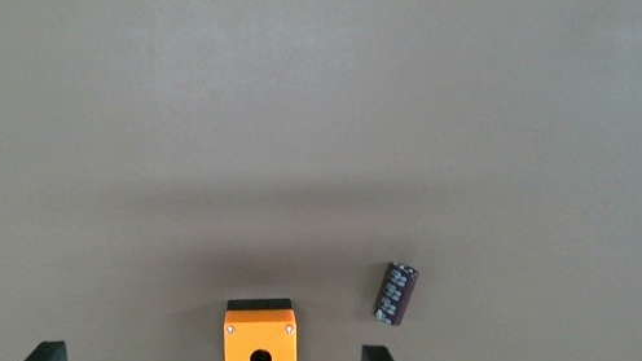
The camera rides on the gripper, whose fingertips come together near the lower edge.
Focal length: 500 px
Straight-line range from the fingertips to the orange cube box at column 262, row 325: 34 cm.
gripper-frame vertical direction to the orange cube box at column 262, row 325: Down.
